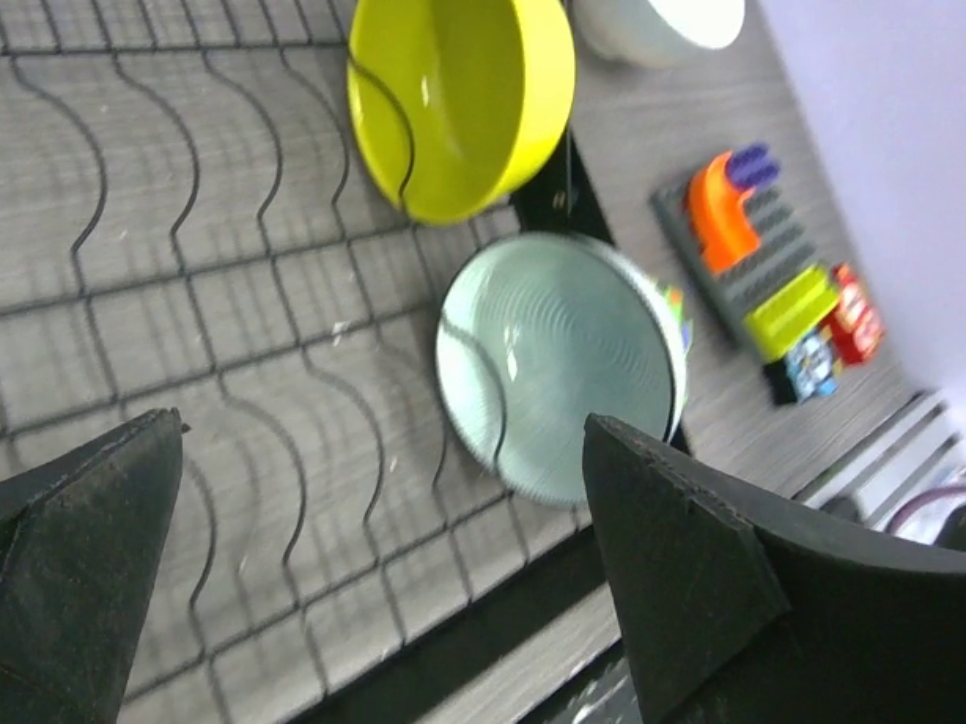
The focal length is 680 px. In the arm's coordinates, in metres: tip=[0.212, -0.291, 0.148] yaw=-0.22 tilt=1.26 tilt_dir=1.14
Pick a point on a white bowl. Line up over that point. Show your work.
White bowl: pixel (658, 14)
Spot straight below the gripper: (195, 493)
Offset right in the picture: about 0.214 m
Offset up in the picture: about 0.272 m
Picture right, in the arm's axes = (cos(yaw), sin(yaw)) = (cos(-0.22), sin(-0.22)) = (0.976, -0.218)
Picture up, in the arm's axes = (-sin(yaw), cos(yaw)) = (0.218, 0.976)
Move = offset right * picture right + offset up * picture up = 0.214 * (0.976, -0.218) + 0.272 * (0.218, 0.976) = (0.268, 0.219) m
Target = tip + move = (0.212, -0.291) + (0.268, 0.219) = (0.480, -0.072) m
Length of the move = sqrt(0.268^2 + 0.219^2) = 0.346 m
Lined up before moving (within 0.02 m)? 0.346 >= 0.02, so no
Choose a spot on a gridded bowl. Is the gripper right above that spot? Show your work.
Gridded bowl: pixel (560, 342)
Spot straight below the gripper: (195, 493)
Offset right in the picture: about 0.132 m
Offset up in the picture: about 0.065 m
Picture right, in the arm's axes = (cos(yaw), sin(yaw)) = (cos(-0.22), sin(-0.22)) = (0.976, -0.218)
Picture up, in the arm's axes = (-sin(yaw), cos(yaw)) = (0.218, 0.976)
Move = offset right * picture right + offset up * picture up = 0.132 * (0.976, -0.218) + 0.065 * (0.218, 0.976) = (0.143, 0.035) m
Target = tip + move = (0.212, -0.291) + (0.143, 0.035) = (0.355, -0.256) m
Length of the move = sqrt(0.143^2 + 0.035^2) = 0.147 m
Lined up (within 0.02 m)? 0.147 >= 0.02, so no
